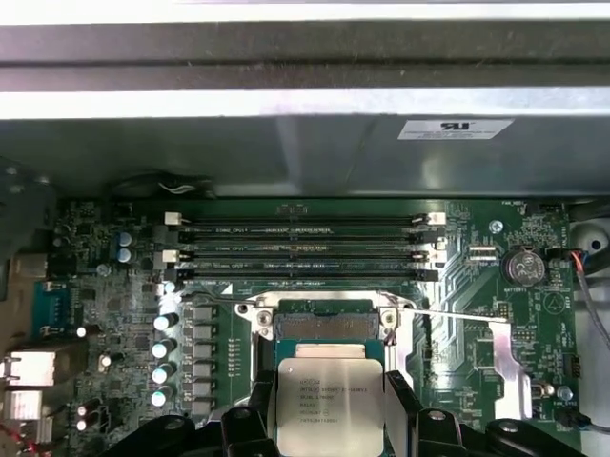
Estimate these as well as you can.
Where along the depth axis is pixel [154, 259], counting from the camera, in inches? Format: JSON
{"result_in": 8.4}

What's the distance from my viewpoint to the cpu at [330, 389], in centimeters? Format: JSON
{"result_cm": 15.1}

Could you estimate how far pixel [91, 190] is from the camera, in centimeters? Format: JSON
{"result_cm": 19.9}

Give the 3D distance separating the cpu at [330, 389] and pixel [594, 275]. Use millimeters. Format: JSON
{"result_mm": 192}

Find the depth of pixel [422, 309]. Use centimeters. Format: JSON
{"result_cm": 21.2}

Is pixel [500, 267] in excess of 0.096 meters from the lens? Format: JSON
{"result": true}

